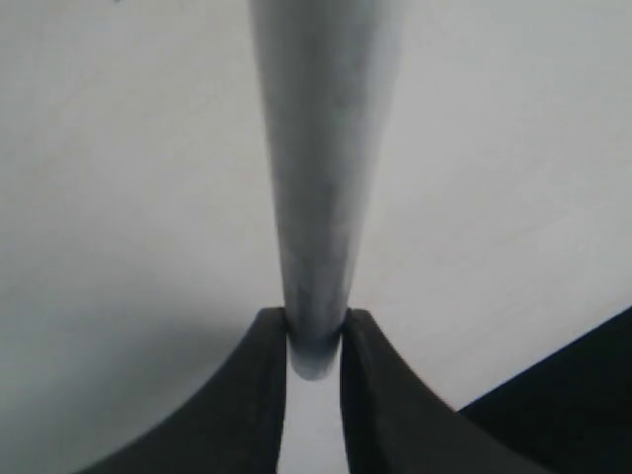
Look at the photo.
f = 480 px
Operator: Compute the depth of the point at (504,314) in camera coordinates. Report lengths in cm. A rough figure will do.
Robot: 17 cm.
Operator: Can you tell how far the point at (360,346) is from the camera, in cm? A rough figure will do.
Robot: 10 cm.
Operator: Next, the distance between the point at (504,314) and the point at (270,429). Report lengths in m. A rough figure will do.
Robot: 0.11 m.
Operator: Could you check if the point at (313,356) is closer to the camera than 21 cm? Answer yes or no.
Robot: Yes.
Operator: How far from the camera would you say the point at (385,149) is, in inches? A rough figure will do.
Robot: 5 in.
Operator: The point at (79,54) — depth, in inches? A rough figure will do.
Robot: 4 in.
